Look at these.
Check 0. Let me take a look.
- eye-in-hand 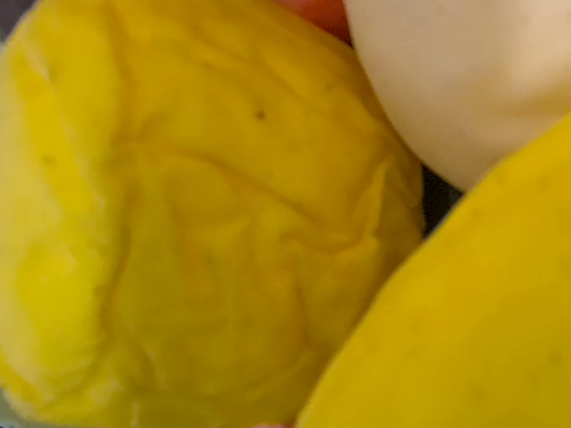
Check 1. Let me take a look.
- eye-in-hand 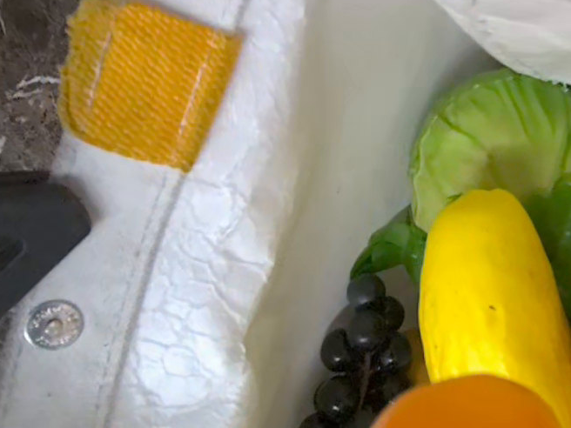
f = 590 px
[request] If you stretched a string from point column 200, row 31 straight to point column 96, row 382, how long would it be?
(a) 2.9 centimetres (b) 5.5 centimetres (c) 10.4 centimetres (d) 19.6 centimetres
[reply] c
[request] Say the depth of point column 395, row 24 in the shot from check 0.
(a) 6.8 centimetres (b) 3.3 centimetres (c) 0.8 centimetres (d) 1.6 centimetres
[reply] a
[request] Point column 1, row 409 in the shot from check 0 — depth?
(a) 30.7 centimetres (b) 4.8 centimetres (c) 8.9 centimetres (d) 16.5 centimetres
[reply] d
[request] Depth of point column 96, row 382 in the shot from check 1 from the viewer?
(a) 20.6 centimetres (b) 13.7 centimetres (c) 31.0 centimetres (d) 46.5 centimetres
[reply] a
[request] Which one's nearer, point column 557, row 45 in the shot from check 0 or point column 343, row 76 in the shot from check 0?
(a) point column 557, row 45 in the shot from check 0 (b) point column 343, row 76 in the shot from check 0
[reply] a
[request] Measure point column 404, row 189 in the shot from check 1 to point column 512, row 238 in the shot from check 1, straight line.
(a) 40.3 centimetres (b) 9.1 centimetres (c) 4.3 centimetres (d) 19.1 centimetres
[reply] b
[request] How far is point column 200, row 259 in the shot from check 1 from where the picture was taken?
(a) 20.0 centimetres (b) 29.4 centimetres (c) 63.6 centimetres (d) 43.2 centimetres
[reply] a
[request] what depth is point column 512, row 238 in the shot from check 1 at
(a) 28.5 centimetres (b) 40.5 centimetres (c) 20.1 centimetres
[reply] c
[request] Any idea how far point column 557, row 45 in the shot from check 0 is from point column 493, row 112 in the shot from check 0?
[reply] 1.1 centimetres
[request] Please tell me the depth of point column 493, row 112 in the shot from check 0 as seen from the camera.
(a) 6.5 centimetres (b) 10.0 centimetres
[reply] a
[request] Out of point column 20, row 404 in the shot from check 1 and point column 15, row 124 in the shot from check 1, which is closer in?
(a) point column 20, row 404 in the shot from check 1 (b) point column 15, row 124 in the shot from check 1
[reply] a
